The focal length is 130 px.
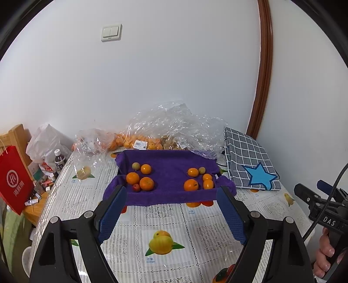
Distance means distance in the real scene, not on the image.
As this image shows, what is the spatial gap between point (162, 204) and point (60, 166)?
47.6cm

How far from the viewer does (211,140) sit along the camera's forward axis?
20.83 inches

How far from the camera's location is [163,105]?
59.5 centimetres

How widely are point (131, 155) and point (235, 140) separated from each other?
0.457m

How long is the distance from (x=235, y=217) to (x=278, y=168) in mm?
703

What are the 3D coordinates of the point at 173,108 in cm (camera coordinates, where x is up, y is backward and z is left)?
(19.8, -59.8, -0.8)

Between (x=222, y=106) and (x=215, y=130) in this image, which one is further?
(x=222, y=106)

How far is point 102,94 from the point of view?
51.4 cm

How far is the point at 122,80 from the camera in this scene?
50.2 cm

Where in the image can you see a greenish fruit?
(136, 165)

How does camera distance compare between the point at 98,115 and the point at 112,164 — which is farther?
the point at 98,115

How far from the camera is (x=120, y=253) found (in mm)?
208

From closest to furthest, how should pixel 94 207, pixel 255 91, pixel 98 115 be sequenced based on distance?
pixel 94 207 < pixel 98 115 < pixel 255 91

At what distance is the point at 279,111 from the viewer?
51.7 cm

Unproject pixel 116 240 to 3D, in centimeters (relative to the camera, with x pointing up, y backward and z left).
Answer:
(-20.0, -23.4, 12.6)

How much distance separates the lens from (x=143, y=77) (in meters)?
0.515

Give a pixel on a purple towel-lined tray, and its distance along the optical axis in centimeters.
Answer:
(170, 196), 33.6 centimeters

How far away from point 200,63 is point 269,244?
0.738 meters

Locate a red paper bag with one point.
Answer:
[15, 176]

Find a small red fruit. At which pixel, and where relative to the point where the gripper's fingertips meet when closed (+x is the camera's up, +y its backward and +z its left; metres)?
(136, 187), offset (-0.067, -0.229, 0.100)

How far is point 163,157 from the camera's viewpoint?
50.6 centimetres
